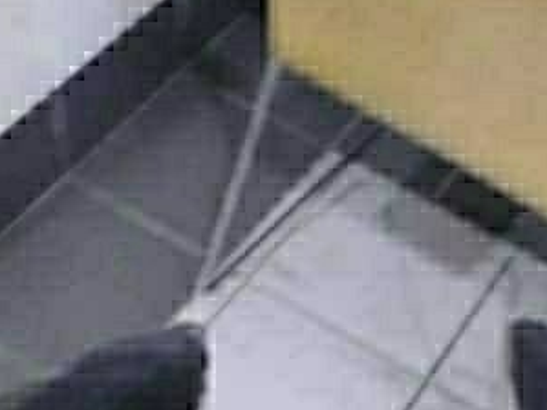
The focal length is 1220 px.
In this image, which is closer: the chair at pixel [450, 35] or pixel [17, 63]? the chair at pixel [450, 35]
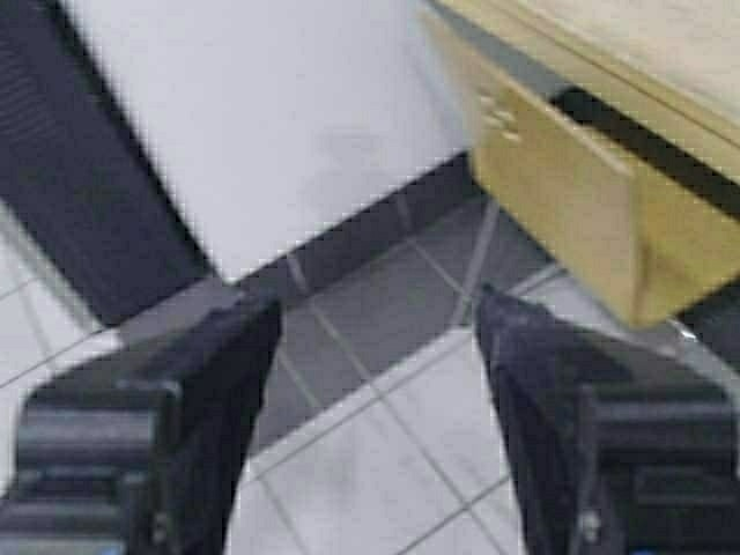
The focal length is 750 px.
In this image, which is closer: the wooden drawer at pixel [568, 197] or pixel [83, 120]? the wooden drawer at pixel [568, 197]
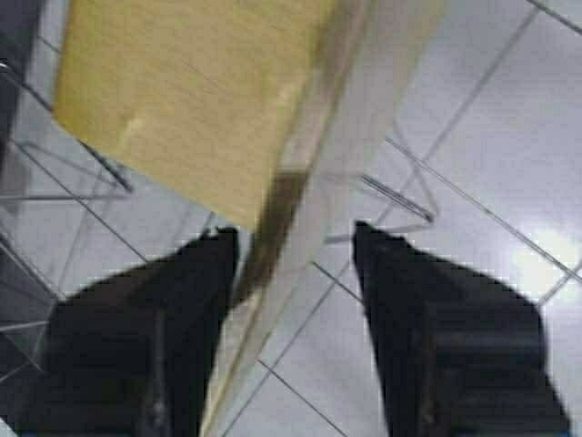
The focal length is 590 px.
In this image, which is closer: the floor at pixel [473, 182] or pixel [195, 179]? pixel [195, 179]
